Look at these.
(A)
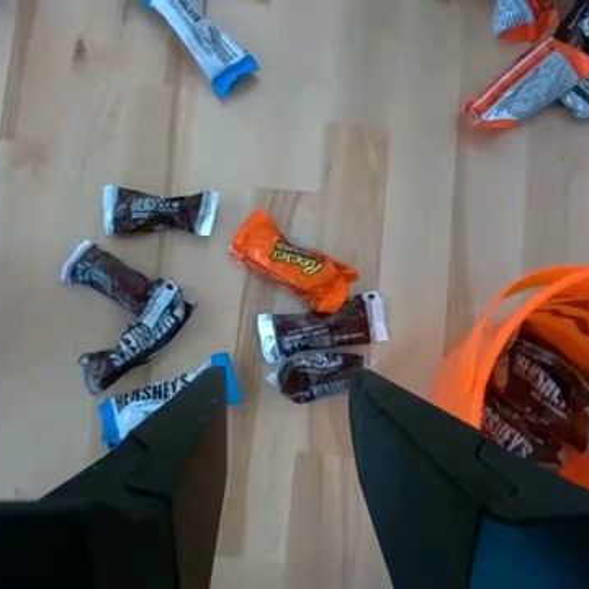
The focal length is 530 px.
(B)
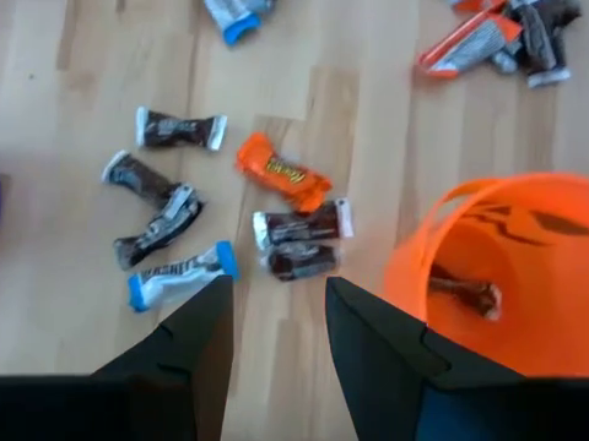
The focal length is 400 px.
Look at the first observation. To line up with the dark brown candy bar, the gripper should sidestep left.
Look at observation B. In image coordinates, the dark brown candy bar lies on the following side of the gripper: left.
